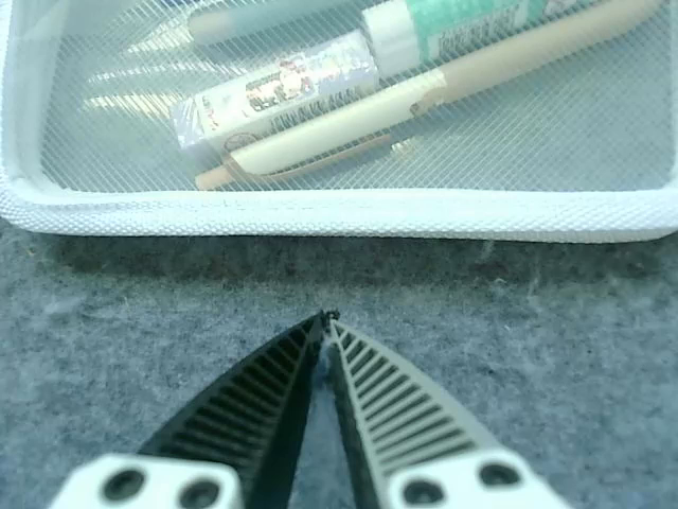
1. The point at [67, 386] closer than 8.1 centimetres to the lens?
no
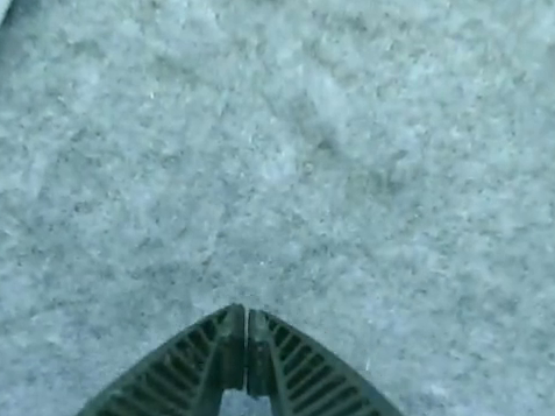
2. The point at [356, 33] closer than 7 centimetres to the lens?
no
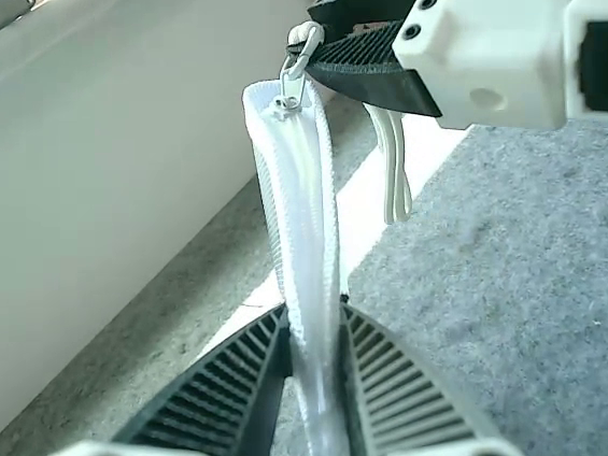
3. The point at [248, 307] closer than 20 centimetres to the lens?
no
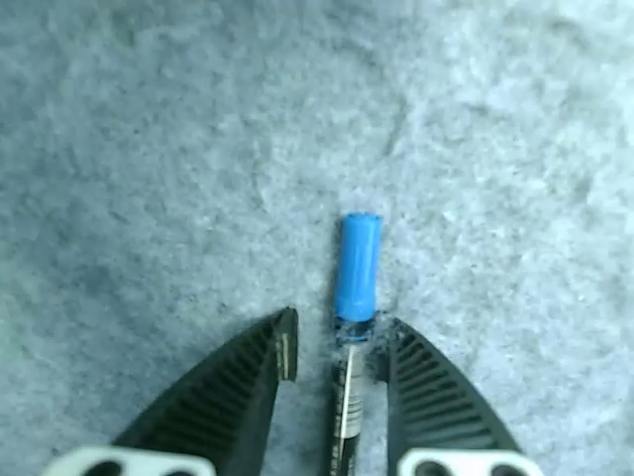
4. The point at [34, 304] closer than 30 centimetres to the lens?
yes
